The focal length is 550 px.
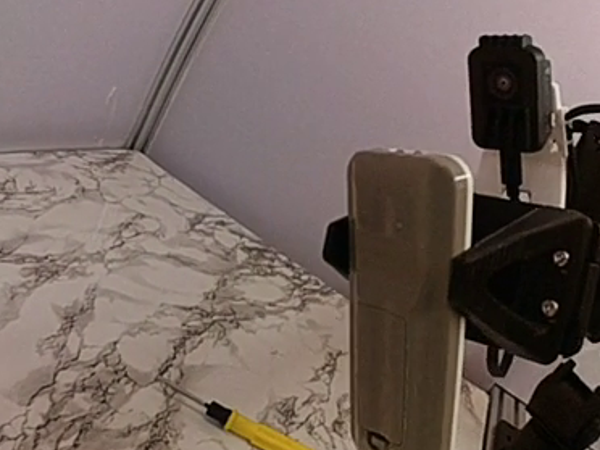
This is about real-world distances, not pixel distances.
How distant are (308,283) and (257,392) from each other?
306 millimetres

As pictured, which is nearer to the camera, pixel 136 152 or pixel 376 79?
pixel 376 79

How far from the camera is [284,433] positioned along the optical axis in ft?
1.504

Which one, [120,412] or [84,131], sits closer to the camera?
[120,412]

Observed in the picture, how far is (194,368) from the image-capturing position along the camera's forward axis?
18.94 inches

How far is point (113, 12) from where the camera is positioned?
0.726 meters

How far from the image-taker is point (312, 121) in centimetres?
83.5

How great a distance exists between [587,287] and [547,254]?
0.033m

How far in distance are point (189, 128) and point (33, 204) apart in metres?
0.383

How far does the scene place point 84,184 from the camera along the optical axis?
0.698 meters

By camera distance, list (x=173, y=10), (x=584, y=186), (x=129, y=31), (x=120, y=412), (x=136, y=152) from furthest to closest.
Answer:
(x=136, y=152), (x=173, y=10), (x=129, y=31), (x=120, y=412), (x=584, y=186)

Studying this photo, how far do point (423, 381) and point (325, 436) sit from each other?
1.064ft

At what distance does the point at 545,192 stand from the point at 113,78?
0.722 metres

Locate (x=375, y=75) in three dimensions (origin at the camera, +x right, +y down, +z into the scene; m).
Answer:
(0.110, -0.225, 0.791)

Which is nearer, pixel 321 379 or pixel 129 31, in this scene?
pixel 321 379

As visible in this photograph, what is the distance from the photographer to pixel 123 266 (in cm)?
57.0

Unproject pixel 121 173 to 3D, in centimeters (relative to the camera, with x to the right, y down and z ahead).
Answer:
(-26.9, -7.9, 79.3)

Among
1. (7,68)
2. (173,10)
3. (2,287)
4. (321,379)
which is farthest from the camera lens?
(173,10)

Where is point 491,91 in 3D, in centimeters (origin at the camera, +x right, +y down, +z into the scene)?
(8.8, -6.3, 23.8)

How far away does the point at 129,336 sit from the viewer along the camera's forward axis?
475 millimetres

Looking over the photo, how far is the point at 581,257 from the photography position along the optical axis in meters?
0.206

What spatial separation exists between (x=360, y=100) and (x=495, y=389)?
48.1 centimetres

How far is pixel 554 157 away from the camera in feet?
0.821
